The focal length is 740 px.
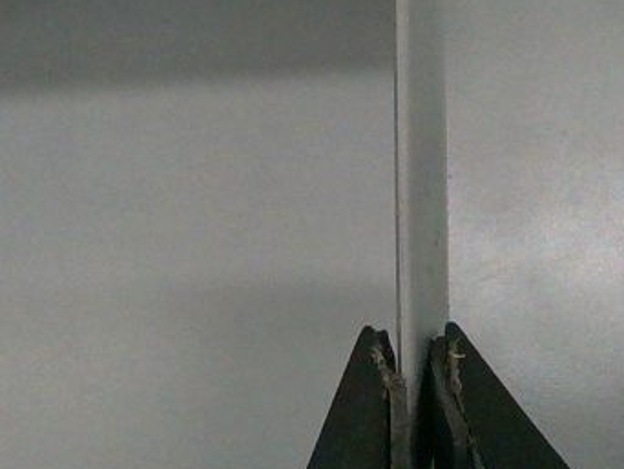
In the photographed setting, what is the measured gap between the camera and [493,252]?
0.362 ft

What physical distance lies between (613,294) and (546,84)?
3.4 centimetres

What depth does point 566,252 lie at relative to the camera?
111 mm

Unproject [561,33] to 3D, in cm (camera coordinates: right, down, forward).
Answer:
(4.1, -3.3, 11.6)

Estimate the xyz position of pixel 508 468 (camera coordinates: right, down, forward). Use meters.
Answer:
(0.019, 0.023, 0.073)

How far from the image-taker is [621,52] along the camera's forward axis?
0.116m

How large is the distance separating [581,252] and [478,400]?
0.133 ft

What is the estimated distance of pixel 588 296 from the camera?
0.110 metres

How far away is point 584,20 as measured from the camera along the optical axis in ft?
0.383

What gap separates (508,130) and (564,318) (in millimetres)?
30

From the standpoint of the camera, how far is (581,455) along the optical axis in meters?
0.103

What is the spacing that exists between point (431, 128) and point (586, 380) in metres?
0.044

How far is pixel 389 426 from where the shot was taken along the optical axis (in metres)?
0.083

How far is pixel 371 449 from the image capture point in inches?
2.94

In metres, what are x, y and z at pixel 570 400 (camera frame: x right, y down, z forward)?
(0.037, 0.024, 0.106)

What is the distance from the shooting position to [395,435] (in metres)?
0.085
